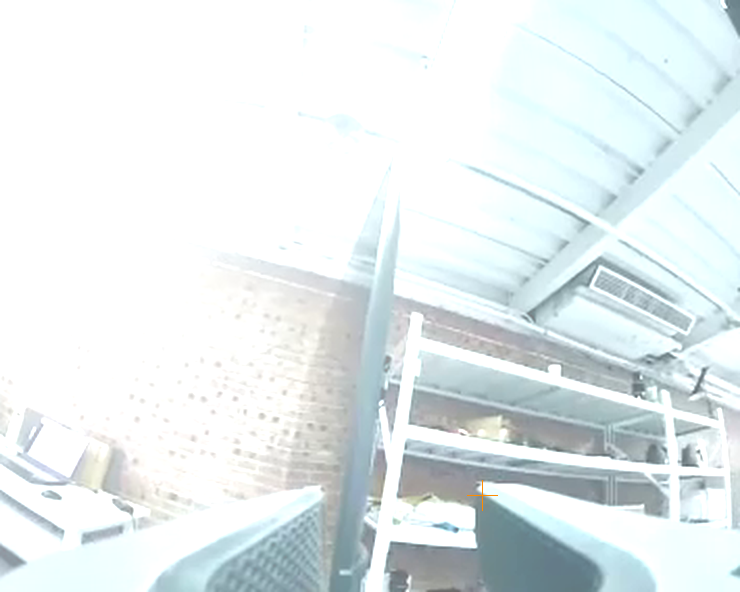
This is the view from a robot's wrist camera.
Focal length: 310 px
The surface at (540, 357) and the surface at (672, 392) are 1.85 metres apart.
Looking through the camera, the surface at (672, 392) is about 2.37 metres away.
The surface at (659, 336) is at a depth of 2.01 metres.
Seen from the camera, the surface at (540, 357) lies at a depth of 2.31 metres.
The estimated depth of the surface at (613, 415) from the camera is 1.80 metres.
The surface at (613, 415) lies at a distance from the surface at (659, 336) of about 0.88 metres.
